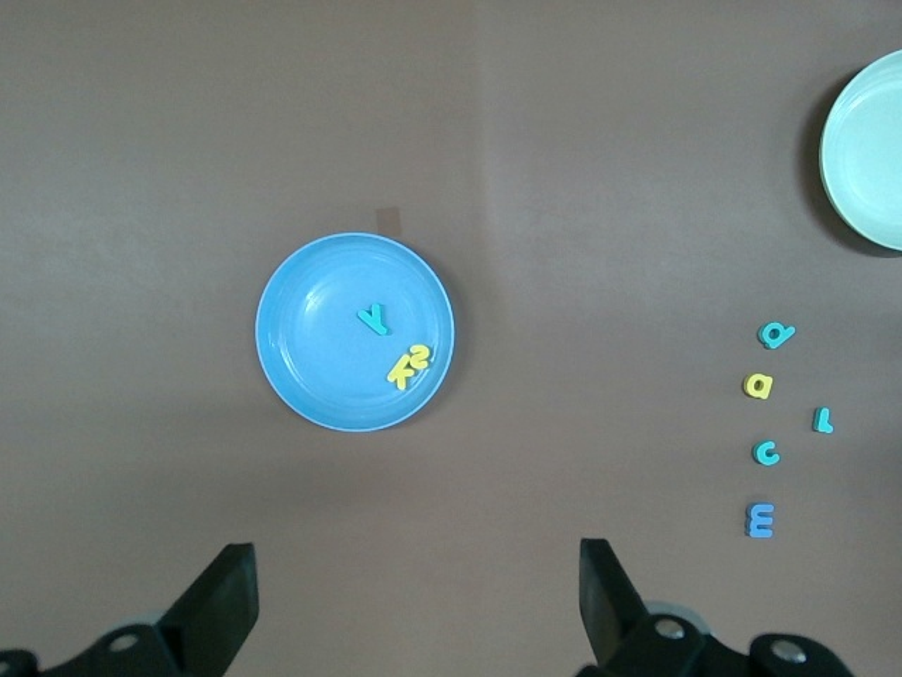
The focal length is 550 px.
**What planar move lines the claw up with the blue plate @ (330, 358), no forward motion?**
left by 0.119 m; up by 0.012 m

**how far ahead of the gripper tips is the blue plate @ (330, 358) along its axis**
0.402 m

